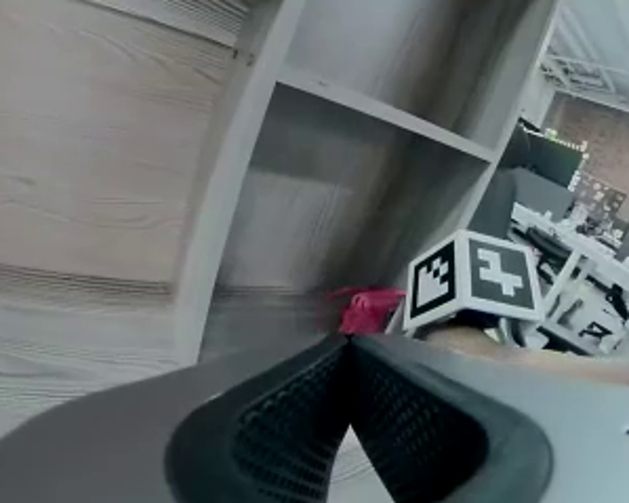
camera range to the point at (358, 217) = 43.8cm
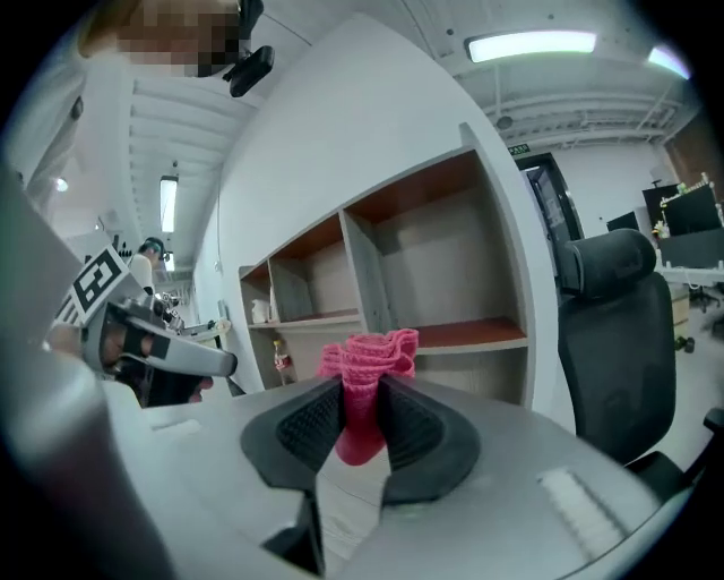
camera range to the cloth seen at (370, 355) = 10.0cm
